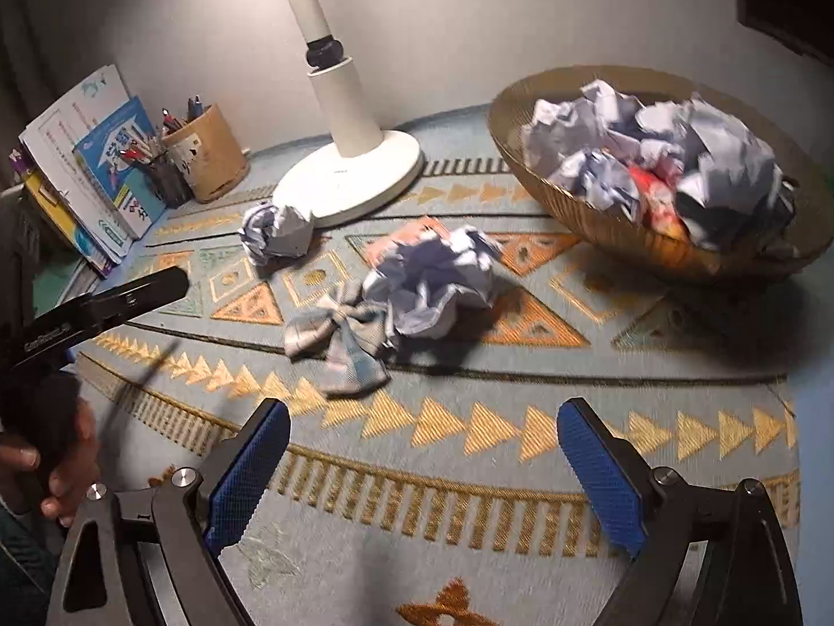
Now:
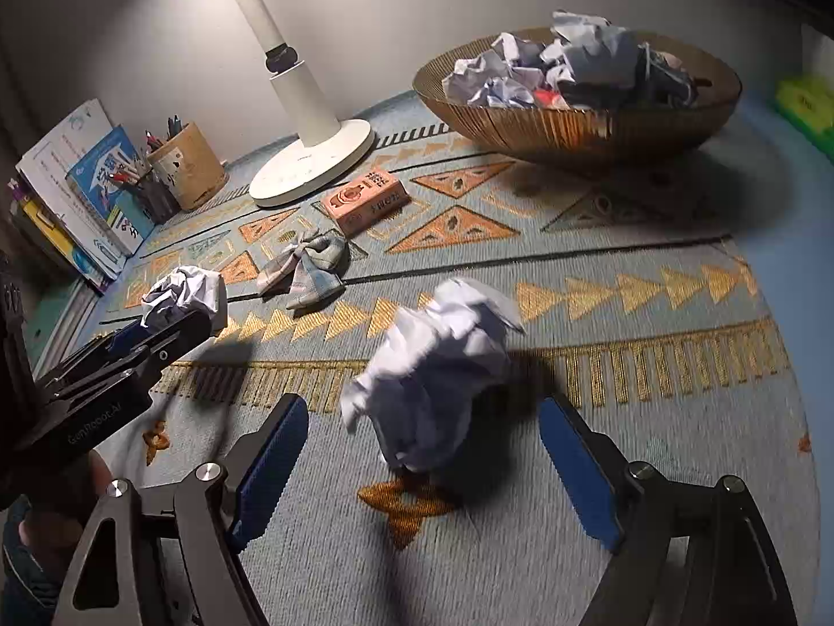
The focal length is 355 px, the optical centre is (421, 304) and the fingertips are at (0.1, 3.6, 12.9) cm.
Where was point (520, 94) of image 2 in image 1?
[625, 184]
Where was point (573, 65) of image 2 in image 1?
[711, 190]
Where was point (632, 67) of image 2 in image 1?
[760, 196]
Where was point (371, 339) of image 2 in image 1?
[416, 449]
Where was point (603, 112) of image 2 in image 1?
[718, 247]
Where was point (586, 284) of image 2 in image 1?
[648, 423]
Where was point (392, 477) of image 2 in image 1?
[432, 599]
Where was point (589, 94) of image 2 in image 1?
[707, 217]
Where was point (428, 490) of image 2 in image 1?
[467, 616]
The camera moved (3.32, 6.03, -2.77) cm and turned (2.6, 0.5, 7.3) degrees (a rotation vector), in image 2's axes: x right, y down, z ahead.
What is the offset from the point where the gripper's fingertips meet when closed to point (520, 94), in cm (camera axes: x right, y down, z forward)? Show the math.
Match in image 1: (625, 184)
Lens distortion: too large to triangulate
Depth: about 18.1 cm
Right of the camera: about 6.0 cm
Down from the camera: about -12.6 cm
Offset = (right, down, depth) - fingertips = (6.0, -12.6, 18.1) - (0.1, 3.6, 12.9) = (5.9, -16.2, 5.2) cm
If I closed now, would that point be between the fingertips? no
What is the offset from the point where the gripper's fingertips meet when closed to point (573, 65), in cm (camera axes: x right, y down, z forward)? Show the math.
Match in image 1: (711, 190)
Lens distortion: too large to triangulate
Depth: about 13.0 cm
Right of the camera: about 7.3 cm
Down from the camera: about -11.5 cm
Offset = (right, down, depth) - fingertips = (7.3, -11.5, 13.0) - (0.1, 3.6, 12.9) = (7.2, -15.1, 0.1) cm
If I closed now, would that point be between the fingertips? no
